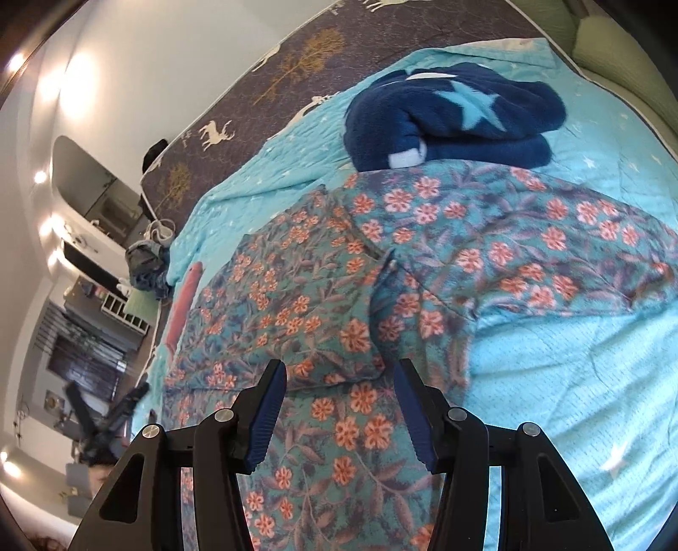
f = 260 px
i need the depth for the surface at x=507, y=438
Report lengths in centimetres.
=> About 6.2 centimetres from the camera.
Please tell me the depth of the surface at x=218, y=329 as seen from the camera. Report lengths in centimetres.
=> I'd estimate 31.8 centimetres.
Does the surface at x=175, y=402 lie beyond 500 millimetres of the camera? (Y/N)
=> N
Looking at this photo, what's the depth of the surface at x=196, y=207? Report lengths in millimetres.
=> About 982 millimetres.
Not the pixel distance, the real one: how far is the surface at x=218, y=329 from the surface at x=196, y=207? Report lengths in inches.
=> ~36.4 inches
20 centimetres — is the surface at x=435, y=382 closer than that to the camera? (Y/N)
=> Y
